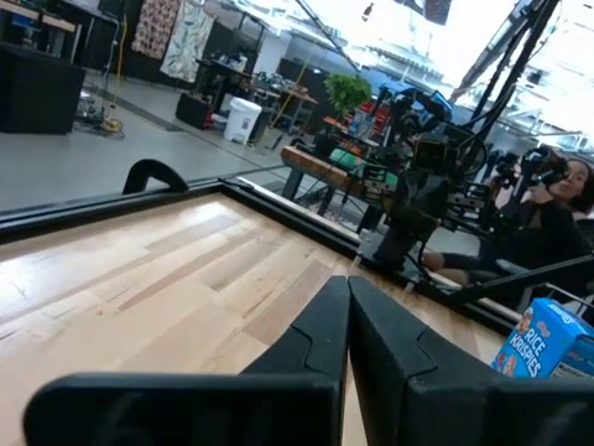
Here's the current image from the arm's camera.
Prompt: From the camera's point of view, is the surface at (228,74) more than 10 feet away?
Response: yes

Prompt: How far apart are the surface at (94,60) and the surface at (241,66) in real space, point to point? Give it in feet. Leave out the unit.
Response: 6.0

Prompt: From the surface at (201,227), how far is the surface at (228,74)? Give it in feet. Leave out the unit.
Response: 17.3

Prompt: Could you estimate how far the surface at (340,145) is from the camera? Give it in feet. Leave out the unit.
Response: 6.6

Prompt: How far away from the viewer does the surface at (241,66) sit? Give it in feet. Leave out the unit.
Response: 17.5

